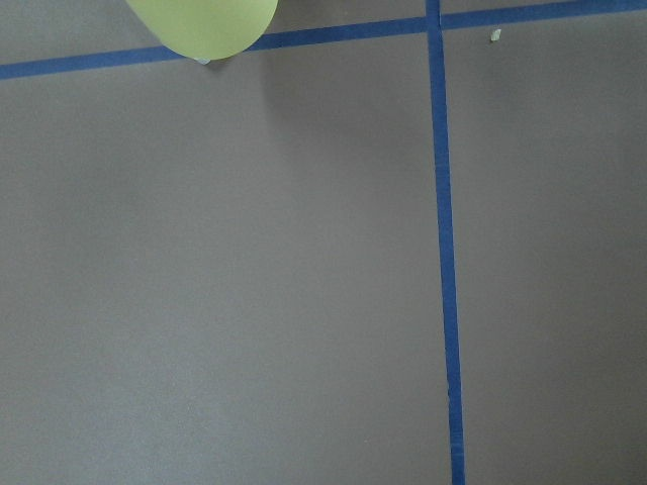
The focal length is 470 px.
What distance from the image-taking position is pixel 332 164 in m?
0.325

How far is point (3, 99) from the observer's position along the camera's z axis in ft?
1.086

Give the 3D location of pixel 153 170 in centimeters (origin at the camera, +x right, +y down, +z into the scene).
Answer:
(-12.1, -5.3, 33.3)

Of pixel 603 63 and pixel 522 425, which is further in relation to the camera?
pixel 522 425

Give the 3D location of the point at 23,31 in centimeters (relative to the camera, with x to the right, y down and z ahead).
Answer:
(-20.8, -14.8, 32.3)

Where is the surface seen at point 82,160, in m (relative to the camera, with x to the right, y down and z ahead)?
(-0.172, -0.061, 0.334)

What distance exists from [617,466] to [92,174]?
0.439 metres

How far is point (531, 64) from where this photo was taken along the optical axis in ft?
1.013

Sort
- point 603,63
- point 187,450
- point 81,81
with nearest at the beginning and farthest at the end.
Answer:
point 603,63 < point 81,81 < point 187,450

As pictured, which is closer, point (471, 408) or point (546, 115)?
point (546, 115)

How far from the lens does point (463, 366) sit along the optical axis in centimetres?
34.2

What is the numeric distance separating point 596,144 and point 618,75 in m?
0.046

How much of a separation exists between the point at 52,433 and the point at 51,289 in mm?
117

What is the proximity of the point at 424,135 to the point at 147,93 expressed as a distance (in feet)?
0.632

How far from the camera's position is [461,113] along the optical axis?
316 mm

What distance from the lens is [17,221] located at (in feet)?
1.127

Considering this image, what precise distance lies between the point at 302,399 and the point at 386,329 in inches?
3.25

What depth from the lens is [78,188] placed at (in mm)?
338

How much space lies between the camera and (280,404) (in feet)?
1.161

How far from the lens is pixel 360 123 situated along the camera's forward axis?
321mm

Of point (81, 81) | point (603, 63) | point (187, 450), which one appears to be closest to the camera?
point (603, 63)

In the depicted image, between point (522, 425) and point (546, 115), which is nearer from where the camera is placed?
point (546, 115)

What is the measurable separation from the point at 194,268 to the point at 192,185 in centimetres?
6.0
